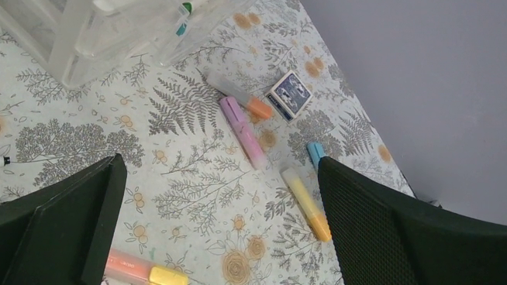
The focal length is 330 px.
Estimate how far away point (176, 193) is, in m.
0.40
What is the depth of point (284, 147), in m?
0.54
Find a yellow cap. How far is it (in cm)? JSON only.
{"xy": [317, 222], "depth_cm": 48.8}
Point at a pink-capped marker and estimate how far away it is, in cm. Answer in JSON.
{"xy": [232, 111], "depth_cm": 49.1}
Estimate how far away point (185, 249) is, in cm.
37.4
